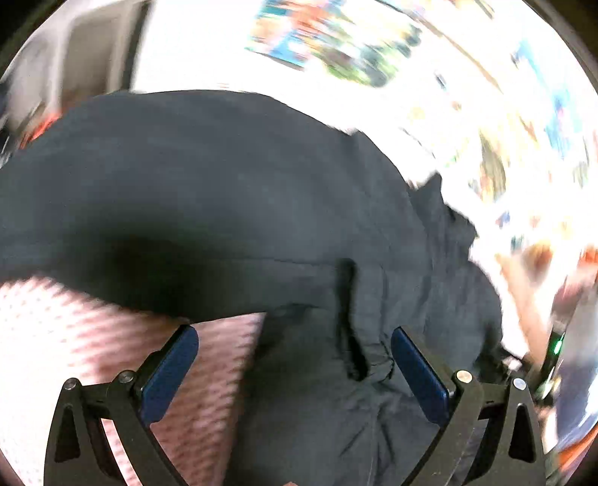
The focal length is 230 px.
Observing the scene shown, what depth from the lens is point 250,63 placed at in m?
0.591

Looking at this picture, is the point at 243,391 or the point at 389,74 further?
the point at 389,74

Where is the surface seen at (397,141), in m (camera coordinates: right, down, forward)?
(0.319, -0.333, 0.657)

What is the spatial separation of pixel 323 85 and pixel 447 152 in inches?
17.88

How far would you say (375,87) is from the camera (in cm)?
56.7

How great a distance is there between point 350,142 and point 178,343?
0.280 metres

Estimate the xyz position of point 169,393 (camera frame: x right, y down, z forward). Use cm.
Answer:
(-5.3, 6.0, 6.9)

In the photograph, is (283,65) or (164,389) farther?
(283,65)

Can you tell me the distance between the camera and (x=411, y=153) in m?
0.667

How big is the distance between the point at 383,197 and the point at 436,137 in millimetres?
557

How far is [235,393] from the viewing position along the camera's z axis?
12.1 cm

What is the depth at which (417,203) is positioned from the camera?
37.8 centimetres

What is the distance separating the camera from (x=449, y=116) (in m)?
0.544

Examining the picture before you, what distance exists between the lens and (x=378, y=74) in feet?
1.759

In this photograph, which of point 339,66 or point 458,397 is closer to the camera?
point 458,397

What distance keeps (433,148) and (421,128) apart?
0.080 m

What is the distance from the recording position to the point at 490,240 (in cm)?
74.6

